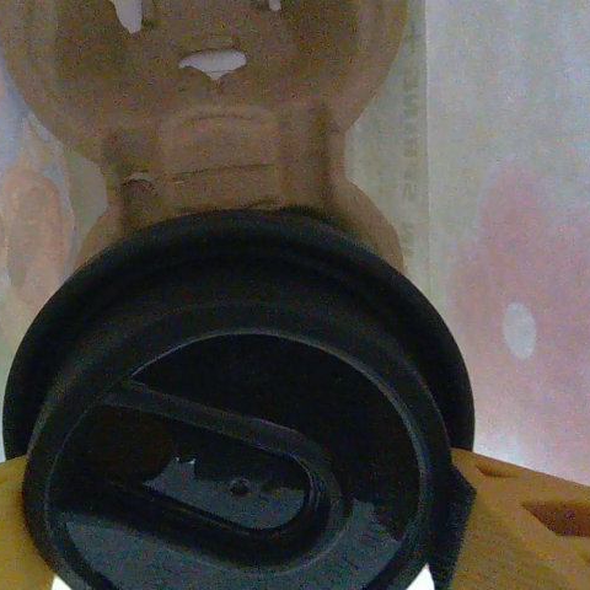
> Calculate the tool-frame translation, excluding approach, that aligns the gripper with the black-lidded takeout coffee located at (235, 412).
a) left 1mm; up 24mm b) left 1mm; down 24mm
a) left 1mm; up 24mm
